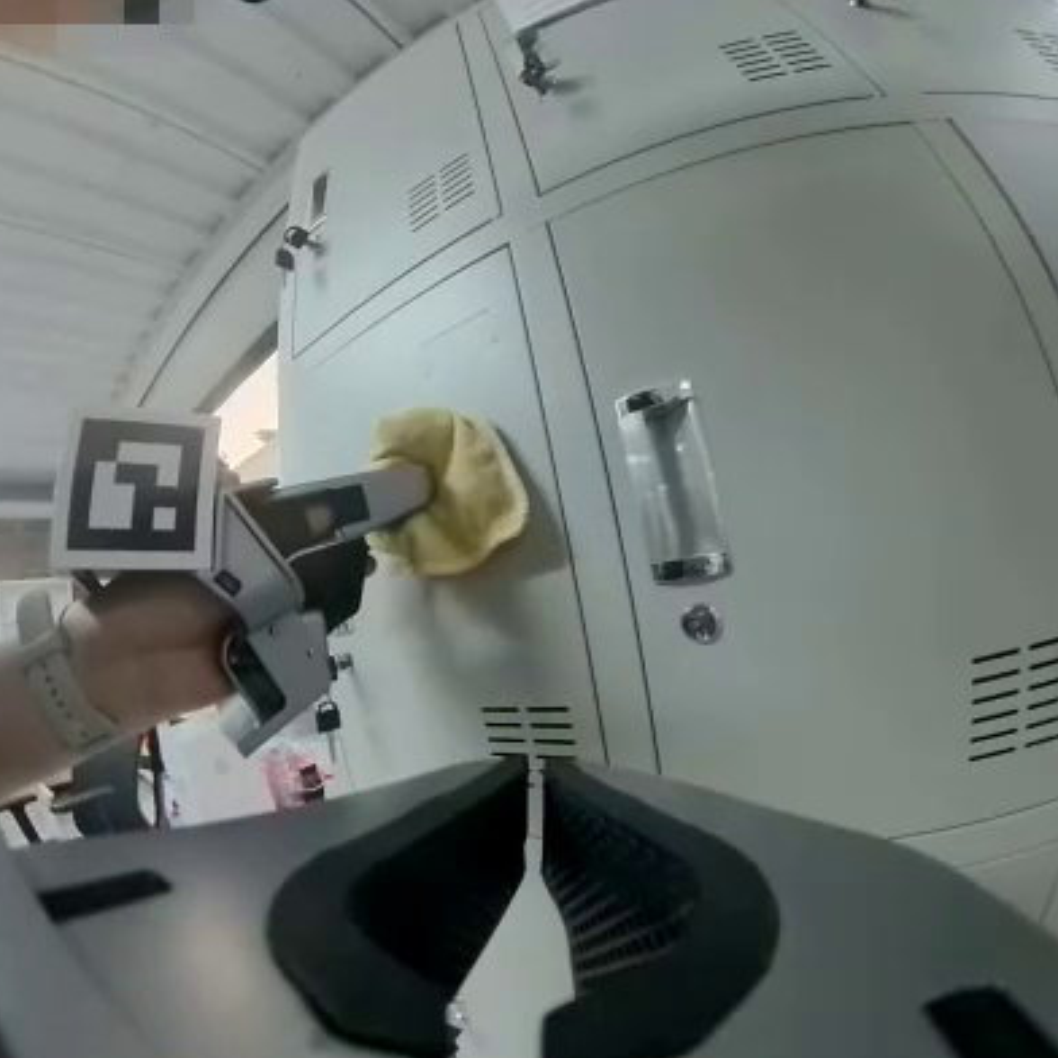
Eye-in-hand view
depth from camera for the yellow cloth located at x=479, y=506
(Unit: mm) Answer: 242 mm
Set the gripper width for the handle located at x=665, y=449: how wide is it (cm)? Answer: 4.3 cm
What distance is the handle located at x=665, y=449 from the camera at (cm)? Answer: 21.1 cm
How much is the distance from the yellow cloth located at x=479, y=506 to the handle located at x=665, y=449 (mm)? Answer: 112 mm
